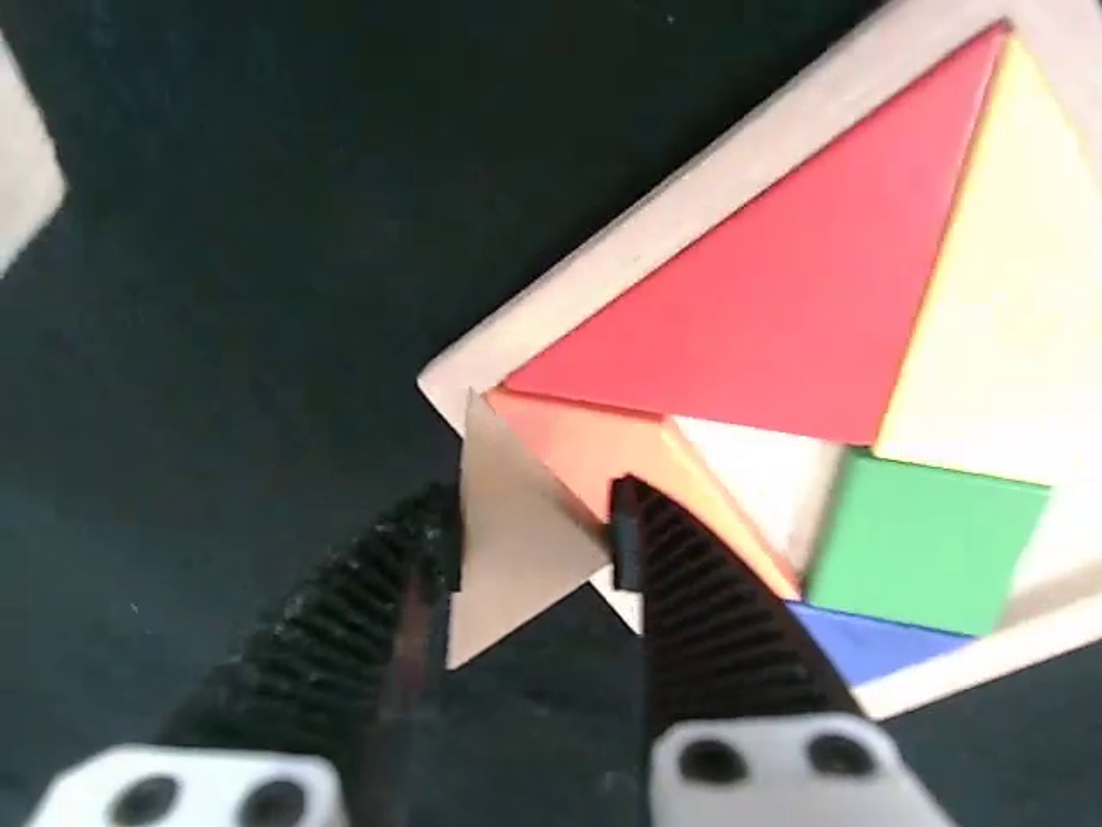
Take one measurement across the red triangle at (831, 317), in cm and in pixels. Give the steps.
True size: about 4.5 cm
Opposite edges: (748, 203), (889, 397)
Size in pixels = sqrt((889 - 748)^2 + (397 - 203)^2) = 240 px
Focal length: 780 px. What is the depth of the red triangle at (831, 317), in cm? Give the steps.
Distance from the camera = focal length * true size / size in pixels = 780 * 4.5 / 240 = 14.6 cm
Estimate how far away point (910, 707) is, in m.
0.187
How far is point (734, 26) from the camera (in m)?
0.127
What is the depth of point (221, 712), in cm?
8.3
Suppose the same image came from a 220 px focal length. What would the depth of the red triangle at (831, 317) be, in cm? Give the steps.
Distance from the camera = focal length * true size / size in pixels = 220 * 4.5 / 240 = 4.1 cm
